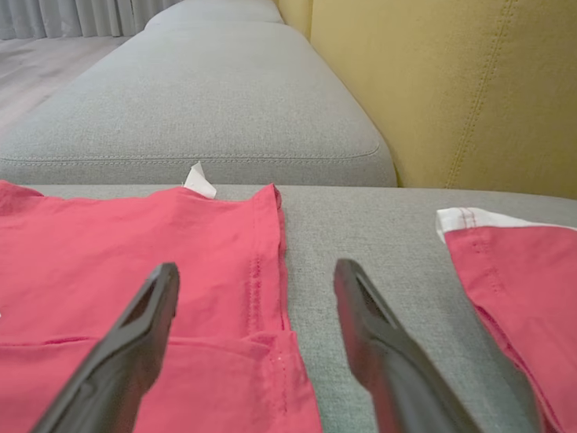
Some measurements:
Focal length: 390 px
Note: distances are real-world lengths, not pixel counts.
dist pixel <167, 404> to pixel <475, 365>? Reply in plain English.
Answer: The real-world distance between pixel <167, 404> and pixel <475, 365> is approximately 13.8cm.
What is the Euclidean distance between pixel <116, 3> and pixel <567, 67>? Reply in plain English.
Answer: Measured in 3D, the distance from pixel <116, 3> to pixel <567, 67> is 364.6cm.
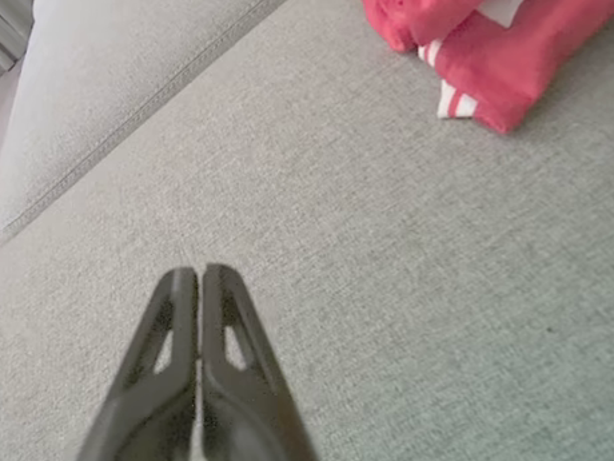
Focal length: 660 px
dist pixel <87, 397> to pixel <387, 243>? Reply in plain English.
Answer: The real-world distance between pixel <87, 397> and pixel <387, 243> is approximately 13.2cm.
What is the Euclidean distance between pixel <317, 36> and pixel <391, 277>? Reply in plain English.
Answer: Measured in 3D, the distance from pixel <317, 36> to pixel <391, 277> is 17.9cm.
